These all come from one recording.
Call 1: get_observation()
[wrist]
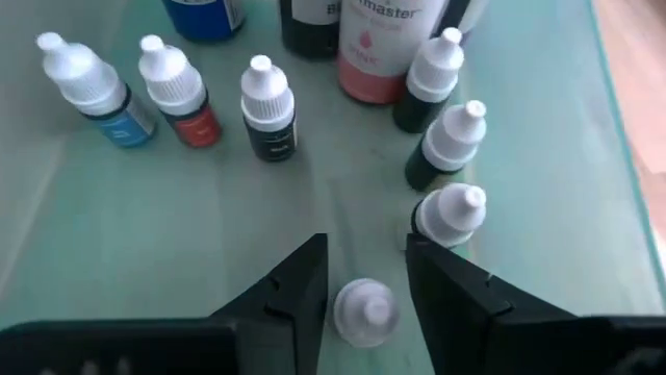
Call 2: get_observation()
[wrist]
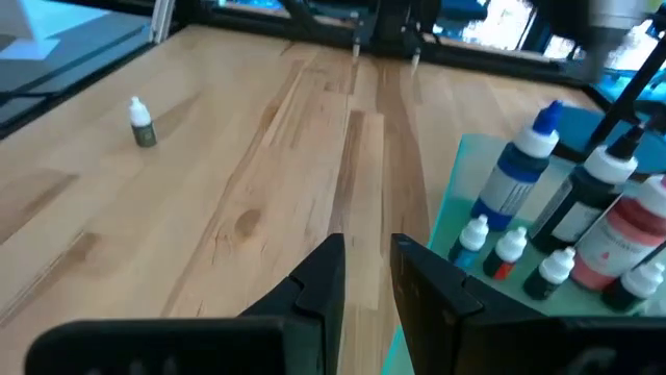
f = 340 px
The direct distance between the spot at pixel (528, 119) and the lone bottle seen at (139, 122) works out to 50.1 cm.
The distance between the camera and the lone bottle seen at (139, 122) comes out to 31.8 cm.
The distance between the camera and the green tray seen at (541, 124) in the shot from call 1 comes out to 16.7 cm.
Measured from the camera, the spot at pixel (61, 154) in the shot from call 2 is 31.2 cm away.
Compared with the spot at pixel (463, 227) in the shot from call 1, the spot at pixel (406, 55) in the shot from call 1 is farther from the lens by 3.0 cm.
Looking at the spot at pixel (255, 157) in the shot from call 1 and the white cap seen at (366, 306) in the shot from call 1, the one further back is the spot at pixel (255, 157) in the shot from call 1.
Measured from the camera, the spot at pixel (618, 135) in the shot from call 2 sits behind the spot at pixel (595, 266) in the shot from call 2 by 17.0 cm.
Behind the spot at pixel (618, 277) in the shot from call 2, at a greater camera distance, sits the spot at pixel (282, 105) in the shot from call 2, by 18.4 cm.
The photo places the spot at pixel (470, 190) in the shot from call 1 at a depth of 9.8 cm.
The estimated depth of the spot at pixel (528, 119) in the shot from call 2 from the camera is 49.4 cm.
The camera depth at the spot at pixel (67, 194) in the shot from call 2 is 27.7 cm.
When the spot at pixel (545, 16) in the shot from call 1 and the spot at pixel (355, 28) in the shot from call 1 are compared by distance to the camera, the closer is the spot at pixel (355, 28) in the shot from call 1.
